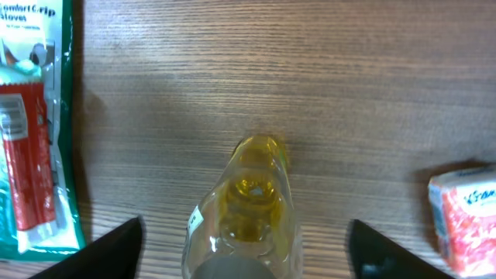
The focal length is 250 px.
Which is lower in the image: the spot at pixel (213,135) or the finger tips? The finger tips.
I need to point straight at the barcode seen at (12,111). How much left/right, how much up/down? 6.5 in to the left, 0.6 in up.
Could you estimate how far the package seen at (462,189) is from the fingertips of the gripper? 6.7 in.
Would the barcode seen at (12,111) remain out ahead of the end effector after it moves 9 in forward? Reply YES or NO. NO.
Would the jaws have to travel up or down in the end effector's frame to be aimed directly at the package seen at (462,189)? Down.
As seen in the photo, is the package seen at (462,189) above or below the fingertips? Above.
